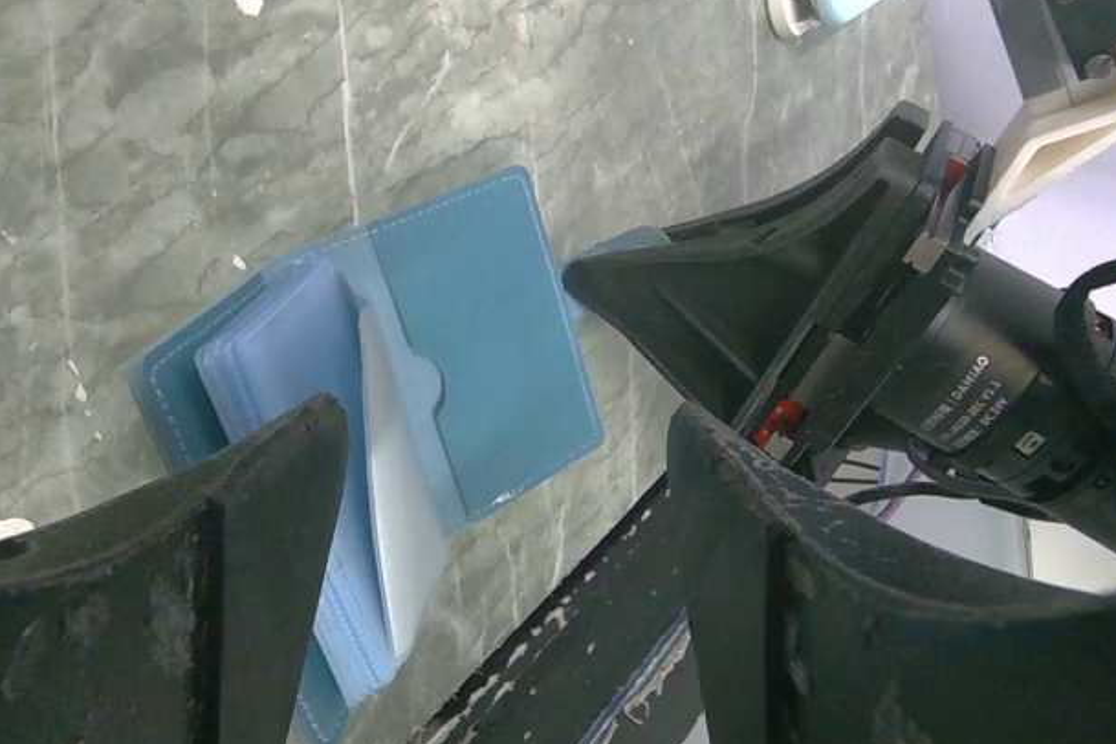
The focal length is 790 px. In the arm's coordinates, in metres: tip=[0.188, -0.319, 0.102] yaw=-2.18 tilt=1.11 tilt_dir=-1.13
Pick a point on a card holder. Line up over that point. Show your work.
Card holder: at (486, 330)
Going straight down, the gripper lands at: (265, 379)
Error right in the picture ≈ 0.070 m
Error up in the picture ≈ 0.013 m
Picture right, in the arm's axes = (cos(yaw), sin(yaw)) = (cos(-2.18), sin(-2.18)) = (-0.572, -0.820)
Picture up, in the arm's axes = (-sin(yaw), cos(yaw)) = (0.820, -0.572)
Move = error right × picture right + error up × picture up = 0.070 × (-0.572, -0.820) + 0.013 × (0.820, -0.572) = (-0.029, -0.065) m
Target = tip + move = (0.188, -0.319) + (-0.029, -0.065) = (0.159, -0.384) m
Length of the move = √((-0.029)² + (-0.065)²) = 0.071 m
Lined up before the move (within 0.02 m)? 0.071 ≥ 0.02, so no
